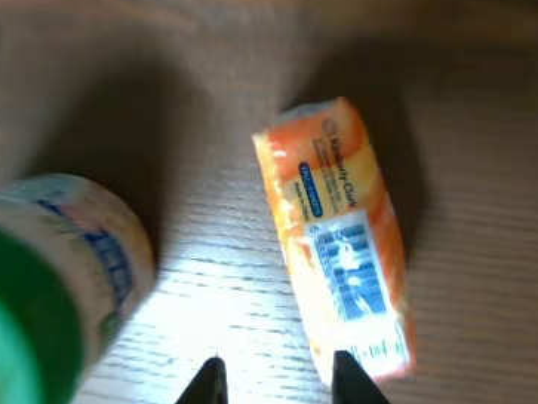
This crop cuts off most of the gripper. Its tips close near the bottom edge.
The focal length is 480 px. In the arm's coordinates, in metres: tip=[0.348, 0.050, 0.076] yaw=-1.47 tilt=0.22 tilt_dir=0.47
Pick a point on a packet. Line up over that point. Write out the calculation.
Packet: at (325, 189)
Spot straight below the gripper: (289, 260)
Offset right in the picture ≈ 0.011 m
Offset up in the picture ≈ 0.035 m
Picture right, in the arm's axes = (cos(yaw), sin(yaw)) = (cos(-1.47), sin(-1.47)) = (0.101, -0.995)
Picture up, in the arm's axes = (-sin(yaw), cos(yaw)) = (0.995, 0.101)
Move = offset right × picture right + offset up × picture up = 0.011 × (0.101, -0.995) + 0.035 × (0.995, 0.101) = (0.036, -0.007) m
New position = tip + move = (0.348, 0.050) + (0.036, -0.007) = (0.384, 0.043) m
Length of the move = √(0.036² + (-0.007)²) = 0.037 m
Lined up before the move (within 0.02 m)? 0.037 ≥ 0.02, so no
